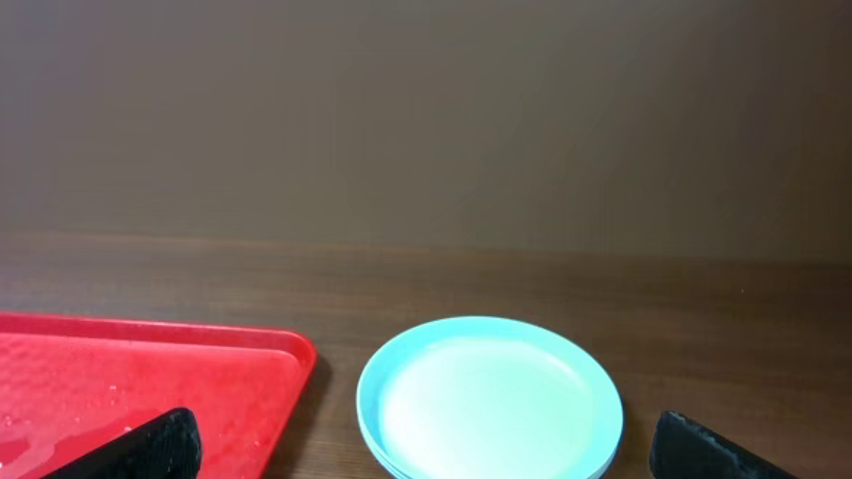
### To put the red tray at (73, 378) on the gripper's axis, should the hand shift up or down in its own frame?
down

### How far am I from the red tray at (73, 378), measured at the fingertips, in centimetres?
roughly 41.1 cm

